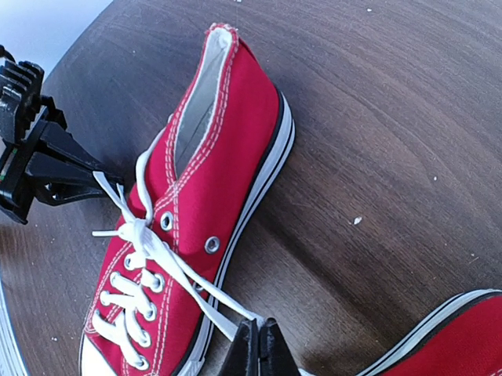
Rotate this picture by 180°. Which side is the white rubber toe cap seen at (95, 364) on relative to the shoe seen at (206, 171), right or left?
right
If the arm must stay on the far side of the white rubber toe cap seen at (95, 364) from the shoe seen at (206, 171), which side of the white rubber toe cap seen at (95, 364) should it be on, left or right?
left
